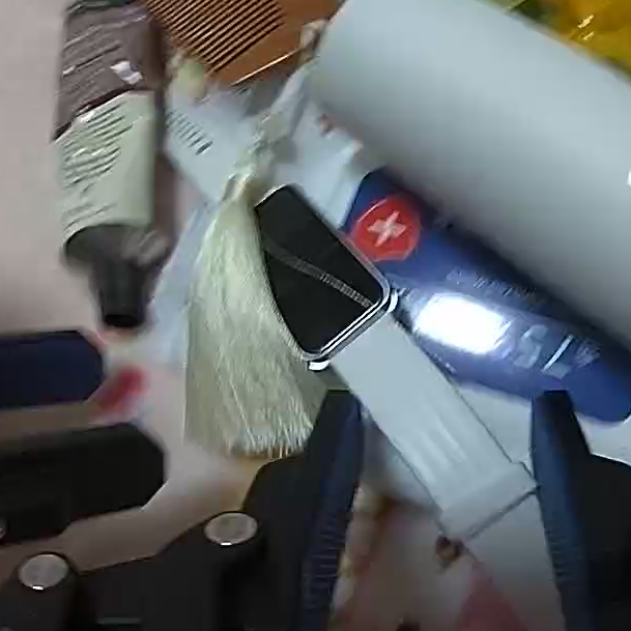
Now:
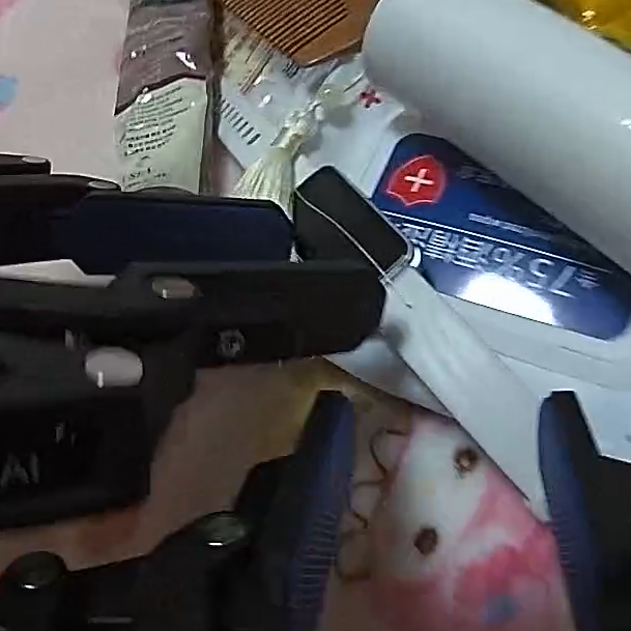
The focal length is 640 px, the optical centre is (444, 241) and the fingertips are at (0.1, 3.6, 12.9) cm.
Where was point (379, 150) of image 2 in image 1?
[340, 190]
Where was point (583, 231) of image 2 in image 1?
[584, 309]
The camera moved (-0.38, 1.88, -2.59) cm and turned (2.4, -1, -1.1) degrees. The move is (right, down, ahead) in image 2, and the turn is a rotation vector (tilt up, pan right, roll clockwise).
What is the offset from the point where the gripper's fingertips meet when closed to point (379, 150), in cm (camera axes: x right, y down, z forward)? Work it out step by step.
Same point in image 1: (340, 190)
Lens distortion: small
Corrected for the turn = (340, 190) rotated by (-2.4, 1, 1.1) degrees = (352, 215)
Parallax in y = 215 - 150 = 65 px
Pixels from centre = 215 - 241 = -26 px
Depth = (focal length × move down - pixels from centre × move ahead) / parallax = (640 × 1.88 - (-26) × (-2.59)) / 65 = (1203.2 - 67.34) / 65 = 1135.86 / 65 = 17.5 cm
Right of the camera = (x - centre x) × depth / focal length = (379 - 444) × 17.5 / 640 = -1.8 cm
Down from the camera = (y - centre y) × depth / focal length = (150 - 241) × 17.5 / 640 = -2.5 cm
Offset = (right, down, depth) - fingertips = (-1.8, -2.5, 17.5) - (0.1, 3.6, 12.9) = (-1.9, -6.1, 4.6) cm
If I closed now, would that point be between the fingertips? no
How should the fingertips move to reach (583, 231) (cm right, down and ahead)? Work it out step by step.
Same point in image 1: (584, 309)
Lens distortion: small
Corrected for the turn = (584, 309) rotated by (-2.4, 1, 1.1) degrees = (595, 339)
Parallax in y = 339 - 231 = 108 px
Pixels from centre = 339 - 241 = 98 px
Depth = (focal length × move down - pixels from centre × move ahead) / parallax = (640 × 1.88 - 98 × (-2.59)) / 108 = (1203.2 - (-253.82)) / 108 = 1457.02 / 108 = 13.5 cm
Right of the camera = (x - centre x) × depth / focal length = (583 - 444) × 13.5 / 640 = 2.9 cm
Down from the camera = (y - centre y) × depth / focal length = (231 - 241) × 13.5 / 640 = -0.2 cm
Offset = (right, down, depth) - fingertips = (2.9, -0.2, 13.5) - (0.1, 3.6, 12.9) = (2.8, -3.8, 0.6) cm
If I closed now, would that point be between the fingertips? no
